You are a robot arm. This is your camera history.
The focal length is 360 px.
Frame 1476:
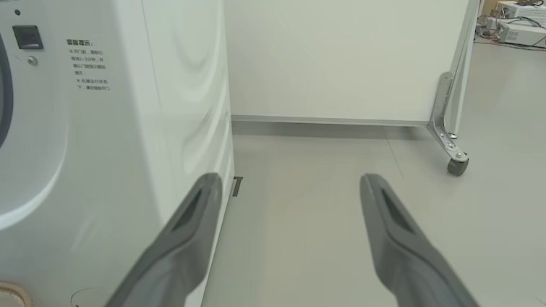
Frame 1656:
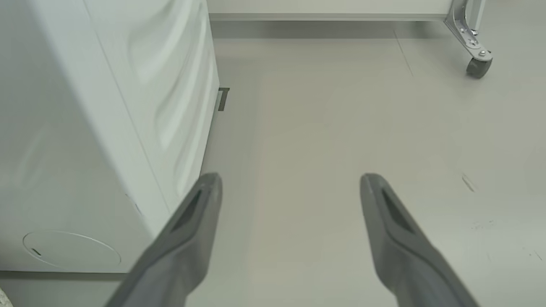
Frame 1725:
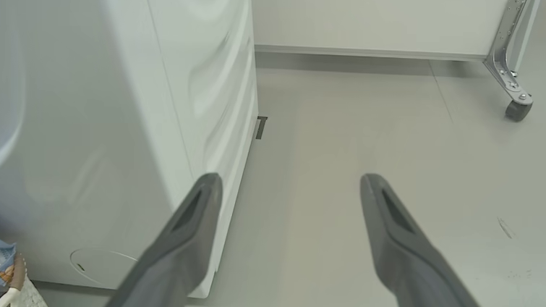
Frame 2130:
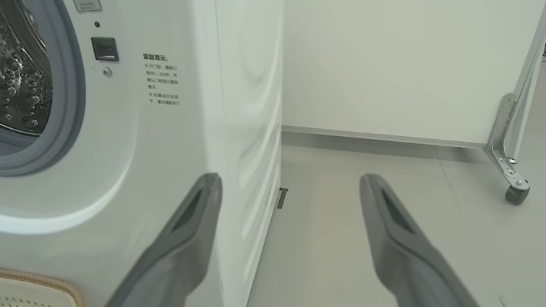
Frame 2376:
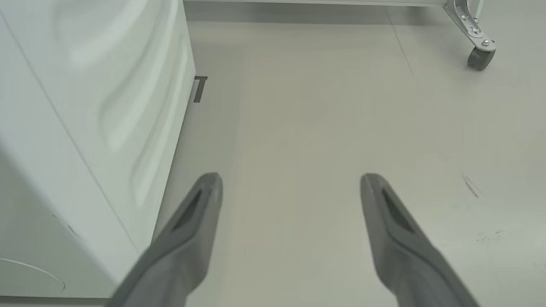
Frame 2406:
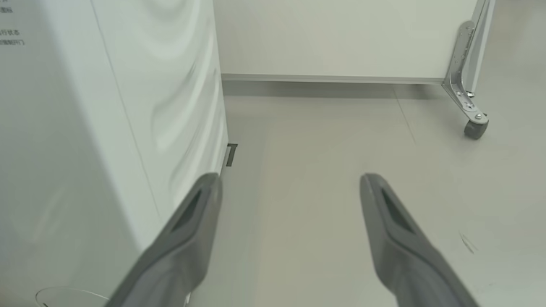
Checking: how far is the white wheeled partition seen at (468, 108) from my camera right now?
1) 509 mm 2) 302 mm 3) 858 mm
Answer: 3) 858 mm
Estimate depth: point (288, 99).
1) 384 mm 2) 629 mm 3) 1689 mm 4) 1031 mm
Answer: 4) 1031 mm
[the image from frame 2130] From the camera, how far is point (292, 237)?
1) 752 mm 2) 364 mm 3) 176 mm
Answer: 1) 752 mm
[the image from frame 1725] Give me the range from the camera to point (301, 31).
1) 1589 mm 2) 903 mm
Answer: 2) 903 mm
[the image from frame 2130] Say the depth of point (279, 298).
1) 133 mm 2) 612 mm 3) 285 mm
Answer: 2) 612 mm
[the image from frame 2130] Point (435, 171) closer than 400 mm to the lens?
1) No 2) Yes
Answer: 1) No
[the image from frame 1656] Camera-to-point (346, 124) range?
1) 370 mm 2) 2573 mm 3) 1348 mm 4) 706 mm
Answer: 4) 706 mm
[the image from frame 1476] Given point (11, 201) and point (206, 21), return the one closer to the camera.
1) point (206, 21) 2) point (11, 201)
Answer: 2) point (11, 201)
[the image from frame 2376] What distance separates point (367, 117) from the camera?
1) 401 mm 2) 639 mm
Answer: 2) 639 mm
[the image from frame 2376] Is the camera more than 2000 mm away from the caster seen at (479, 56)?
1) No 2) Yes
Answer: 1) No
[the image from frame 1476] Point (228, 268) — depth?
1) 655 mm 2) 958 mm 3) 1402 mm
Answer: 1) 655 mm
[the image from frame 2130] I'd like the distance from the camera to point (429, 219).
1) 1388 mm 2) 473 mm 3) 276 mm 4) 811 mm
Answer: 4) 811 mm
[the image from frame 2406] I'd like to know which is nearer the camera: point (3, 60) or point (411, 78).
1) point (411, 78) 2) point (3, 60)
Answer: 2) point (3, 60)
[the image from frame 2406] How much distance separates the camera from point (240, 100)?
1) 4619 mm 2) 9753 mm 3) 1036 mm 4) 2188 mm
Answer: 3) 1036 mm
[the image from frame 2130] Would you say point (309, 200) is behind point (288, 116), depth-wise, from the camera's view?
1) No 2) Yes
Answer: 1) No
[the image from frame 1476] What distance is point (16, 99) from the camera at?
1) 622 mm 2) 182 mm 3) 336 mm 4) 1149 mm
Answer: 3) 336 mm
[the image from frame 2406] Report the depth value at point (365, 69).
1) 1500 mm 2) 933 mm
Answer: 2) 933 mm
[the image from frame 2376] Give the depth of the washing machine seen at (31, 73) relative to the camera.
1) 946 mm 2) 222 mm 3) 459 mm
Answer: 2) 222 mm
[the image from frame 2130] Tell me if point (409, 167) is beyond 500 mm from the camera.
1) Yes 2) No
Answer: 1) Yes
